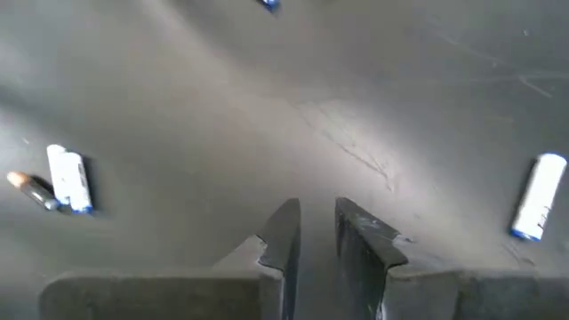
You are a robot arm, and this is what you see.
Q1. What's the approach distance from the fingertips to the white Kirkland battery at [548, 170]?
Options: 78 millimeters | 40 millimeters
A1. 40 millimeters

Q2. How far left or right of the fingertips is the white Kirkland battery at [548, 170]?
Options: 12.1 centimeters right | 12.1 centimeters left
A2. 12.1 centimeters right

